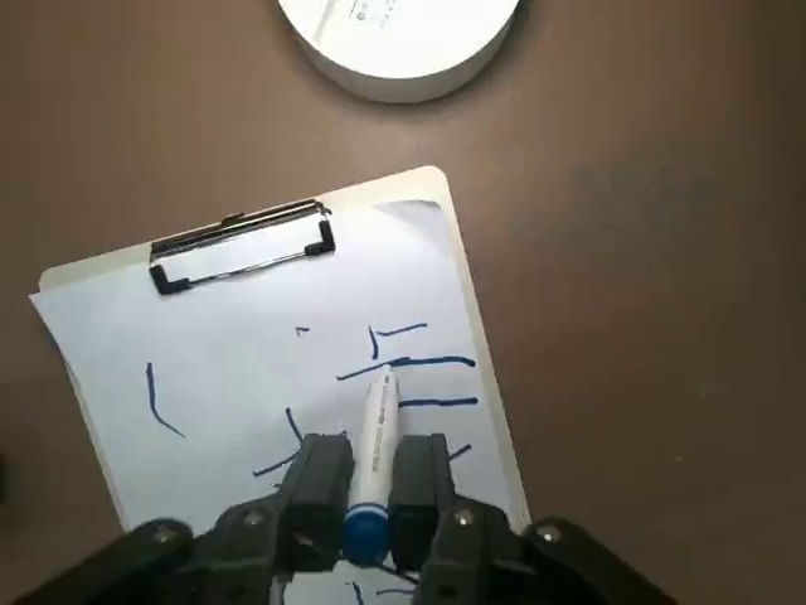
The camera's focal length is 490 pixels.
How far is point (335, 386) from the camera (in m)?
0.26
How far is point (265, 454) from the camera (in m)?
0.27
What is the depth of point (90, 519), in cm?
27.2
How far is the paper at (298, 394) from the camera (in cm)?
26.8
